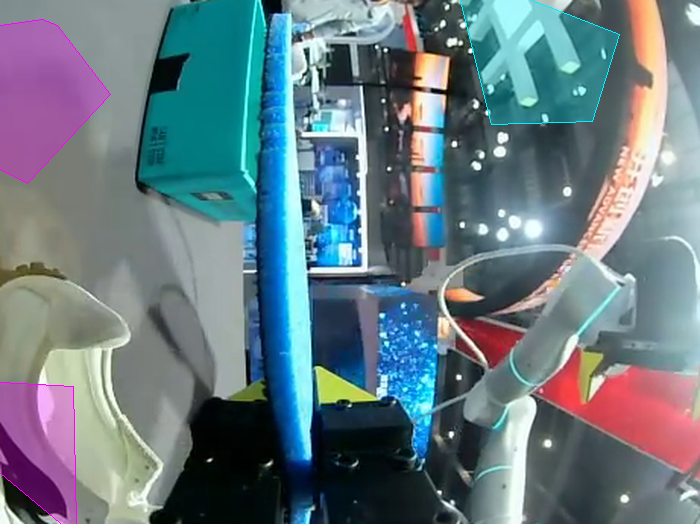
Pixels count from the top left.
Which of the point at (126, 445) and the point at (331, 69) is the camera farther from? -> The point at (331, 69).
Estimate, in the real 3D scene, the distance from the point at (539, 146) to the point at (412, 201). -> Around 2.66 m.
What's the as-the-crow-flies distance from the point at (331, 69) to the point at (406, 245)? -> Around 3.76 m.
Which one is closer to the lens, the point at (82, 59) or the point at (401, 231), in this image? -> The point at (82, 59).
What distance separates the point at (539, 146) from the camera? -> Around 4.08 m.
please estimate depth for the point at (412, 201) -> Around 6.01 m.
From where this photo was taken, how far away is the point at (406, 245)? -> Around 6.10 m.
